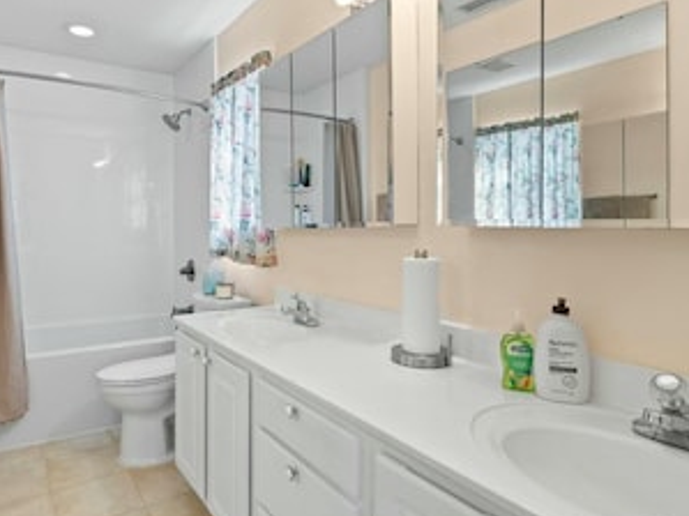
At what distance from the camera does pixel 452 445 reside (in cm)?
97

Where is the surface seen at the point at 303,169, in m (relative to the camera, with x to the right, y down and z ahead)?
(-0.20, -0.38, 2.14)

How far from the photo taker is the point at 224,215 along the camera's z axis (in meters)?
2.72

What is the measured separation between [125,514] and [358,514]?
4.60ft

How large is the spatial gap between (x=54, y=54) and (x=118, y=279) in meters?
1.56

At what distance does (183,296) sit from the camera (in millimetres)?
3331

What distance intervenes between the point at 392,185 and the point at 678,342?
886 millimetres

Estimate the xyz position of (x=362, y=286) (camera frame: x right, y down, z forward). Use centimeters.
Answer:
(5, 10, 191)

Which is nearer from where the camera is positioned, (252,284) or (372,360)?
(372,360)

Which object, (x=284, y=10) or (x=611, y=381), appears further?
(x=284, y=10)

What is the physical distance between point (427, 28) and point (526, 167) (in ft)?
1.94

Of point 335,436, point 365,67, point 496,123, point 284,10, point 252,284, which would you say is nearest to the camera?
point 335,436

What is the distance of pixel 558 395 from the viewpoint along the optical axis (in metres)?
1.22

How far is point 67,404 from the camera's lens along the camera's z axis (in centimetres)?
277

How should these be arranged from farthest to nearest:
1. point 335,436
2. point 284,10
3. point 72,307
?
1. point 72,307
2. point 284,10
3. point 335,436

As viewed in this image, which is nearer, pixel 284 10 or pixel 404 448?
pixel 404 448

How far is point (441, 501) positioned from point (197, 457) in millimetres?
1287

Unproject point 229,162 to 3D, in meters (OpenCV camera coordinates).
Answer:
(-0.64, -0.52, 2.64)

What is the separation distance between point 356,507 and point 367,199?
101 centimetres

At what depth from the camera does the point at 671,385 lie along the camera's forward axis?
3.34 ft

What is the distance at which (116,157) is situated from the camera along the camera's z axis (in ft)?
11.2

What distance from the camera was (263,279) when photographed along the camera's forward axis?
2.56 m

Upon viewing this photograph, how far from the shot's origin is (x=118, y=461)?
2.50 metres
